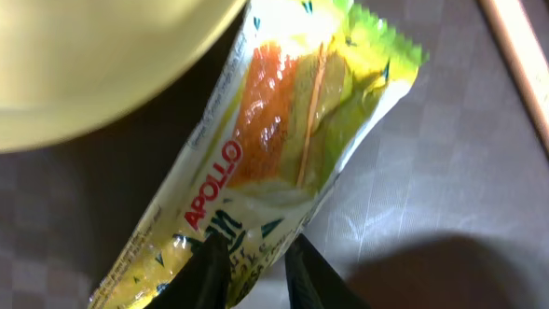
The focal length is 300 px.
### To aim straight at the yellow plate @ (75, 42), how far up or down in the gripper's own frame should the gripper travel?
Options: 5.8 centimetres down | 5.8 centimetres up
5.8 centimetres up

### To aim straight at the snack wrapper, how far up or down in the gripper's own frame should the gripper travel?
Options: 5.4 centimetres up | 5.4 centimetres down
5.4 centimetres up

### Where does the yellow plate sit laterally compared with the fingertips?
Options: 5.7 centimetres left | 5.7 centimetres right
5.7 centimetres left

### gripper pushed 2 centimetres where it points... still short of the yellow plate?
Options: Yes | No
Yes

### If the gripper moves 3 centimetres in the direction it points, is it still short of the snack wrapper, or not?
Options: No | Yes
No

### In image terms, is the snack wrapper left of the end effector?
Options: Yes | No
No

